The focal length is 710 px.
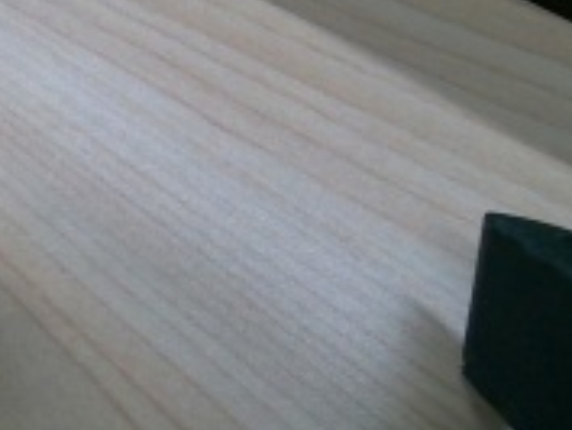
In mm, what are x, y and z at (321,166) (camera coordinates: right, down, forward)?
(5, -8, 123)

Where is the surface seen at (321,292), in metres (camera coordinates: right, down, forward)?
(0.005, 0.012, 0.112)

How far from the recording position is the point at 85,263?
0.107 m

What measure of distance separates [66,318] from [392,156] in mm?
61

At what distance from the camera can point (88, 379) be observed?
0.324 ft

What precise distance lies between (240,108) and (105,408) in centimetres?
5.7

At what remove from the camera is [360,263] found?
0.115 m

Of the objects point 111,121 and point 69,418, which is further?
point 111,121

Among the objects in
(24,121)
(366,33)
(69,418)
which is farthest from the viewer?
(366,33)

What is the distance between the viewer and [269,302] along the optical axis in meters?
0.109

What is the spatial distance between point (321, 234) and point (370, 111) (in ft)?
0.088

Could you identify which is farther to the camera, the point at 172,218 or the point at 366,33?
the point at 366,33

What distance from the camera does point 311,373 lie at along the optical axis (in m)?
0.105

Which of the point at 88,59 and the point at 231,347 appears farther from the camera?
the point at 88,59

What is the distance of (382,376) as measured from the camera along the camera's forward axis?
0.352ft

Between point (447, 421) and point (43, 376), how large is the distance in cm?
5.8

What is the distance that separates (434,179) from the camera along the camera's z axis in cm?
12.5

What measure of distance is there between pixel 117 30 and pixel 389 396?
80 millimetres

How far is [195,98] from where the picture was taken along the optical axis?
0.411 feet

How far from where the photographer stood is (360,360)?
0.108m

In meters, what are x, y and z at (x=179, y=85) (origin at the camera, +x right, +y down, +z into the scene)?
(-0.019, -0.023, 0.126)

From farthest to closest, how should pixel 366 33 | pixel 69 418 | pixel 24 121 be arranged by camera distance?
pixel 366 33, pixel 24 121, pixel 69 418
